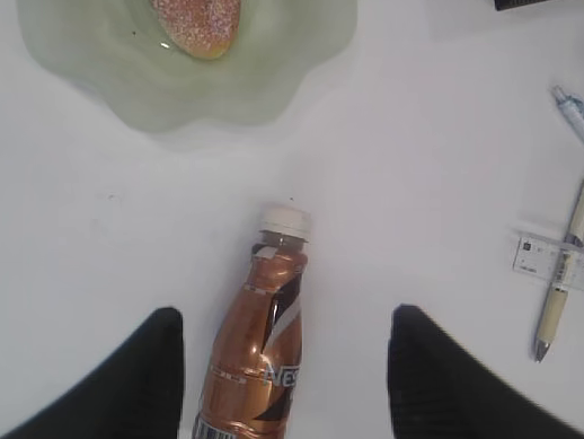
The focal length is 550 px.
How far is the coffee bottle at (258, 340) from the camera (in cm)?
34.9
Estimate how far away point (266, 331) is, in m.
0.34
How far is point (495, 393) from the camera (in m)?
0.08
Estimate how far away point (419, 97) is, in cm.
40.3
